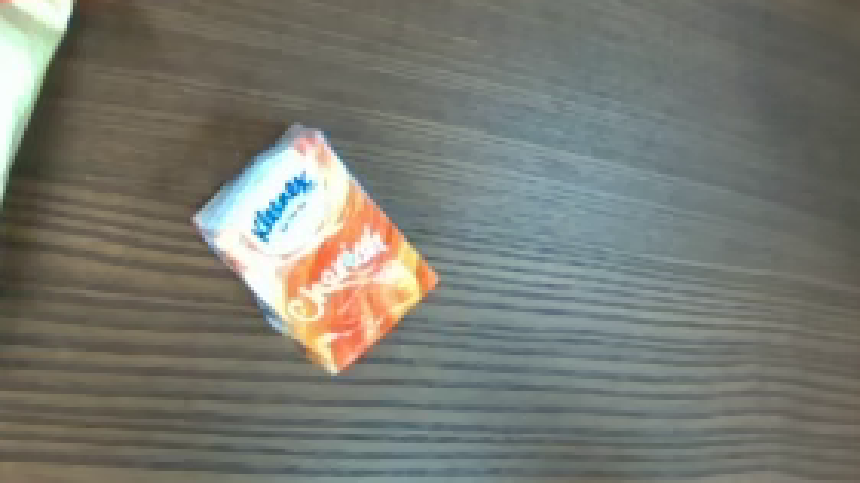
Along its longest axis, how long is the small orange pack? Round it. Use a full sentence.
=> The longest visible dimension of the small orange pack is 7 centimeters.
How wide do my fingers need to spread to hold the small orange pack? Round it. Use a full sentence.
=> The width across the small orange pack works out to 5 centimeters.
Let me know the depth of the small orange pack. Round it. Use a full sentence.
=> In this image, the depth of the small orange pack is roughly 33 centimeters.
